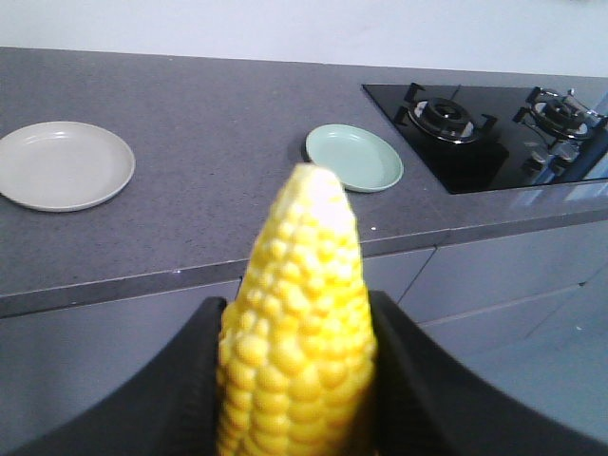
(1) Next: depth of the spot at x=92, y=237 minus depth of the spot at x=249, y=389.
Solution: 56.4 cm behind.
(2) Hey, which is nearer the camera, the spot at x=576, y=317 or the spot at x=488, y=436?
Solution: the spot at x=488, y=436
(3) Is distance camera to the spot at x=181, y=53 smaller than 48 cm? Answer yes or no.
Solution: no
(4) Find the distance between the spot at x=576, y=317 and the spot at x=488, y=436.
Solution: The distance is about 201.3 cm.
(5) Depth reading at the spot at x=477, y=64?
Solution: It's roughly 146.3 cm from the lens.
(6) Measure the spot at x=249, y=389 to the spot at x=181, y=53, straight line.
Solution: About 108.2 cm.
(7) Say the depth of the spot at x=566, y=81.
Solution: It's roughly 162.8 cm from the lens.
